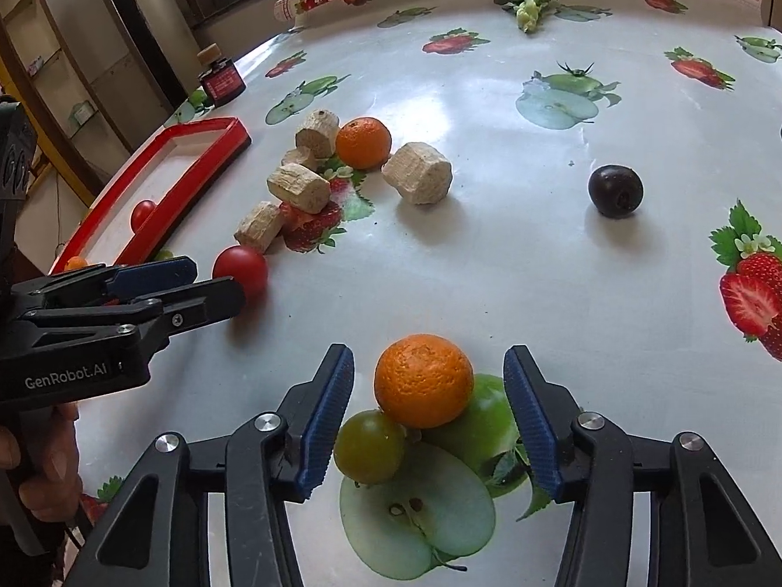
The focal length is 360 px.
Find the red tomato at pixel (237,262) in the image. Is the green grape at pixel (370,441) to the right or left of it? Right
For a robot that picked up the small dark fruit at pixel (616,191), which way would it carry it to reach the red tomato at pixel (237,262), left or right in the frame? Left
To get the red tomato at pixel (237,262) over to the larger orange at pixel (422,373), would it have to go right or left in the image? Right
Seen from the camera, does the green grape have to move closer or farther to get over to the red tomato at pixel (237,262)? Farther
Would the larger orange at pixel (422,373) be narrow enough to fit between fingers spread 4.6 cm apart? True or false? True
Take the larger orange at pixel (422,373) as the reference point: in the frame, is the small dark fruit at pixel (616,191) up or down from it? Up
